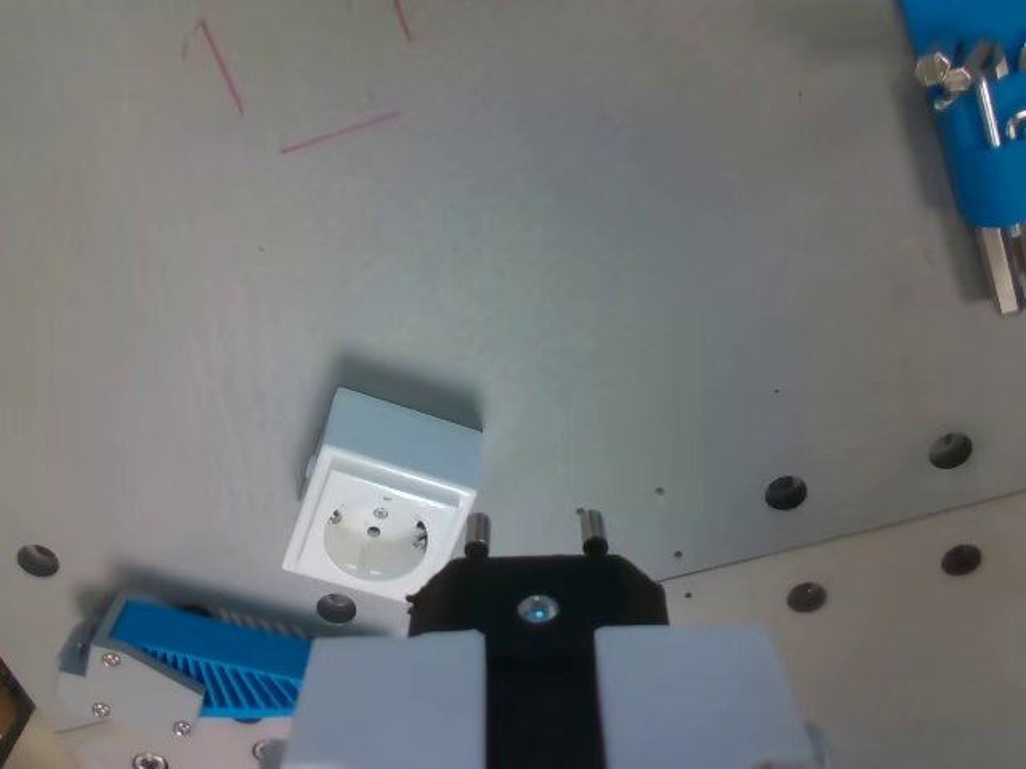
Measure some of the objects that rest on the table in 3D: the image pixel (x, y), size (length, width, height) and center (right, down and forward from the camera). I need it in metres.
1. white power socket: [388, 495]; [0.059, 0.058, 0.050]; [-0.049, 0.042, 0.391] m

